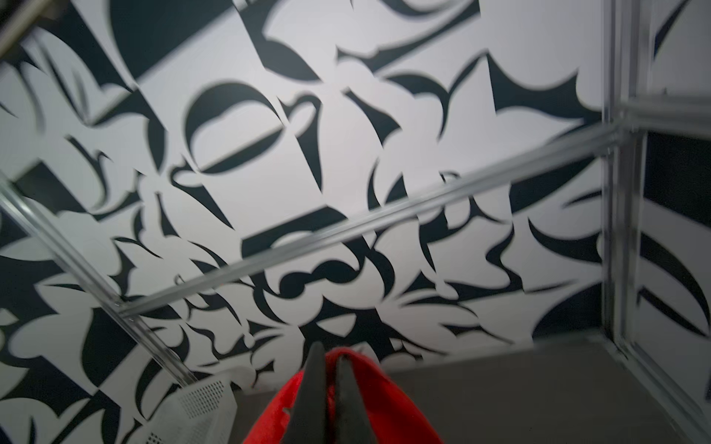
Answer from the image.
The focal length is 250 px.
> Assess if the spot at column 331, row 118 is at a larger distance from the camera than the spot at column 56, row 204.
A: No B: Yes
A
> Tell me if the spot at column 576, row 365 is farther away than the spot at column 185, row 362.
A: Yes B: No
B
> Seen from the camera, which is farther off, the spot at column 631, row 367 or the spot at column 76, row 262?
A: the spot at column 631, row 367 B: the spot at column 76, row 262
B
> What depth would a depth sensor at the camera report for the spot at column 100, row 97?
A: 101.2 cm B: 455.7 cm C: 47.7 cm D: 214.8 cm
C
